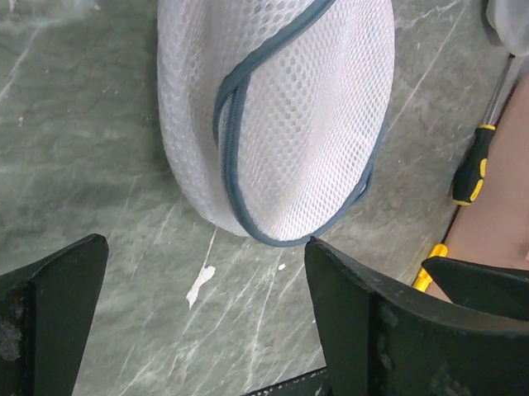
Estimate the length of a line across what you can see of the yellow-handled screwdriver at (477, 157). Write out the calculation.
True size ≈ 19.3 cm
Edge pixels: (458, 204), (514, 73)
Size in pixels = sqrt((514 - 458)^2 + (204 - 73)^2) = 142 px
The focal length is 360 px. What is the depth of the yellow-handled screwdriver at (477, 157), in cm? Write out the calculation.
Depth = focal length * true size / size in pixels = 360 * 19.3 / 142 = 48.9 cm
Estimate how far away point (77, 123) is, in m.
0.162
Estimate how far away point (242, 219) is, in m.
0.168
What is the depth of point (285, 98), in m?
0.151
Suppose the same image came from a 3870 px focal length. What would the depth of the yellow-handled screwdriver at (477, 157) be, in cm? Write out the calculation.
Depth = focal length * true size / size in pixels = 3870 * 19.3 / 142 = 526.0 cm
